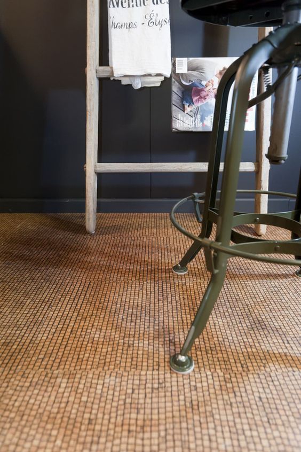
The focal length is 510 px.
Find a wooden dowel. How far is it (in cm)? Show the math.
Position in the image: (165, 166)
Edges: (95, 168), (256, 166)
Apparent size = √((256 - 95)² + (168 - 166)²) = 161 px
Real size ≈ 43.8 cm
Depth = focal length × real size / apparent size = 510 × 43.8 / 161 = 138.7 cm
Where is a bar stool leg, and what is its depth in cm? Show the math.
Position in the image: (226, 197)
Edges: (188, 371), (260, 43)
Apparent size = √((260 - 188)² + (371 - 43)²) = 336 px
Real size ≈ 58.5 cm
Depth = focal length × real size / apparent size = 510 × 58.5 / 336 = 88.8 cm
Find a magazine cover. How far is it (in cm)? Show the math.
Position in the image: (201, 93)
Edges: (177, 58), (226, 130)
Apparent size = √((226 - 177)² + (130 - 58)²) = 87 px
Real size ≈ 24.6 cm
Depth = focal length × real size / apparent size = 510 × 24.6 / 87 = 144.2 cm
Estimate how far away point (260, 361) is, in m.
0.927
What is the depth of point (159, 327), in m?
1.000
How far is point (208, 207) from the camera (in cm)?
105.7
